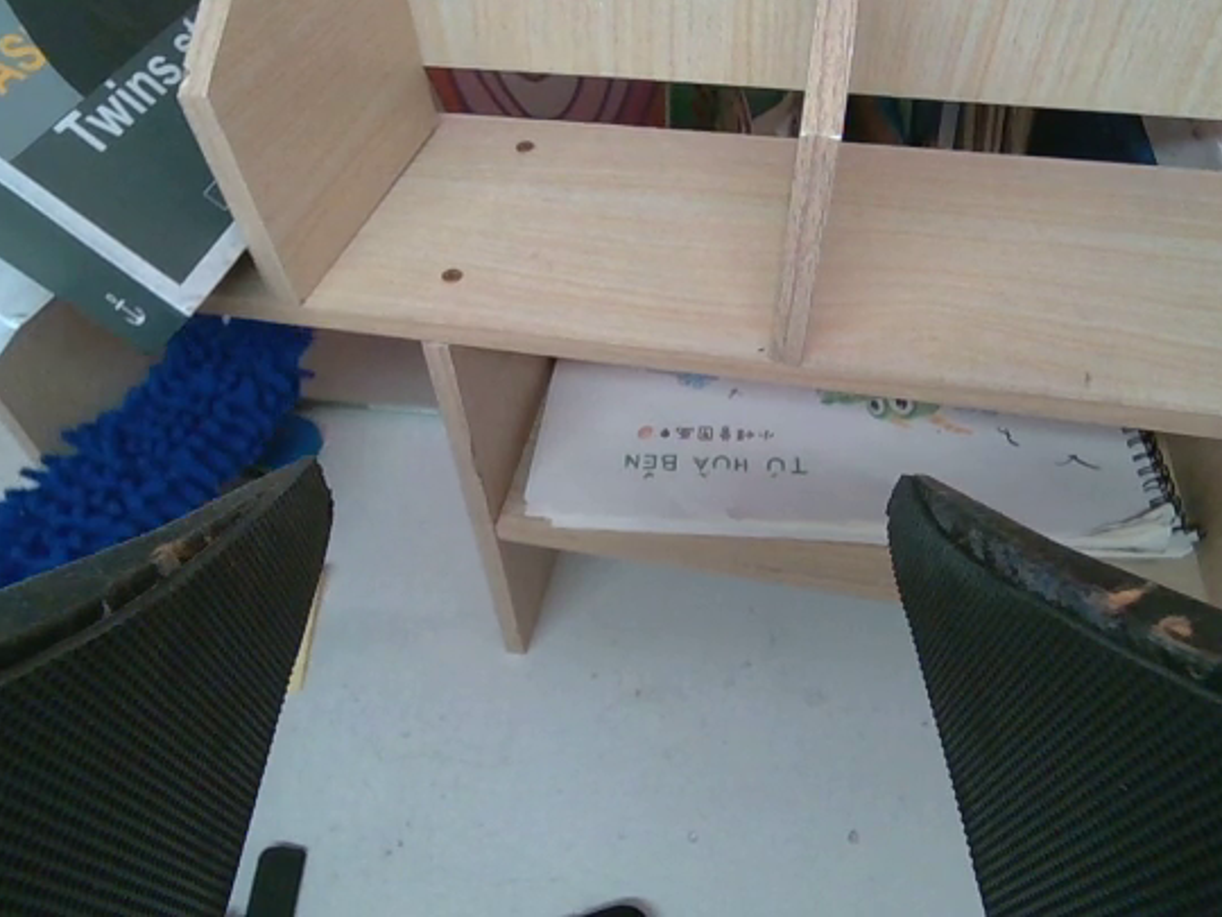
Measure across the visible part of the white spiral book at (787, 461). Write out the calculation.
Physical size ≈ 28.6 cm
Endpoints: (536, 442), (1172, 491)
Size in pixels = √((1172 - 536)² + (491 - 442)²) = 638 px
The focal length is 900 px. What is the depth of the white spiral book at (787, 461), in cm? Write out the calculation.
Depth = focal length · physical size / size in pixels = 900 · 28.6 / 638 = 40.3 cm
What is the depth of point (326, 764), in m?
0.465
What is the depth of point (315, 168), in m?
0.337
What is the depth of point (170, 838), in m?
0.098
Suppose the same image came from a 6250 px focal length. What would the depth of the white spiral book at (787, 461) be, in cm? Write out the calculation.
Depth = focal length · physical size / size in pixels = 6250 · 28.6 / 638 = 280.2 cm
